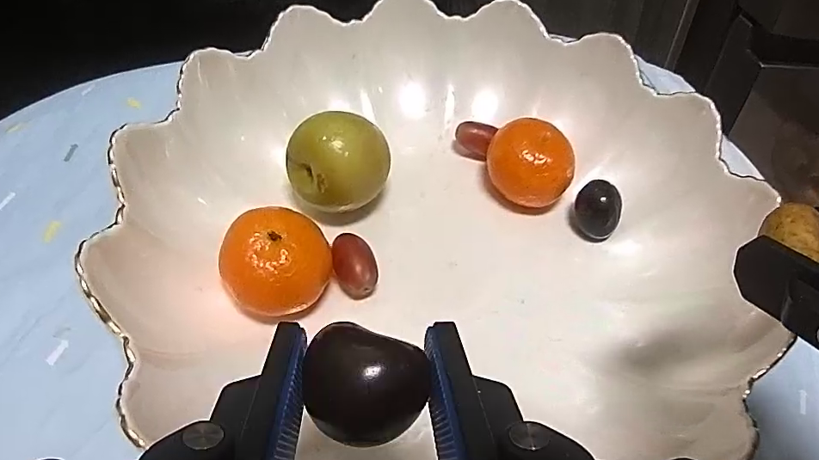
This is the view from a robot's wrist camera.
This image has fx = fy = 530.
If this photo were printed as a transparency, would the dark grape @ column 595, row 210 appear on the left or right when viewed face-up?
Right
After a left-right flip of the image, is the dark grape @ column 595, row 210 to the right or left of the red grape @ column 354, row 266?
Left
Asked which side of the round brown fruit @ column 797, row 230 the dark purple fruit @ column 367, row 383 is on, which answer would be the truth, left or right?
Left
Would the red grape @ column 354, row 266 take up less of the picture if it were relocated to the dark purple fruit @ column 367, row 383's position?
No
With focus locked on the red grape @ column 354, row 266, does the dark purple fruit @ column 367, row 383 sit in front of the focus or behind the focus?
In front of the focus
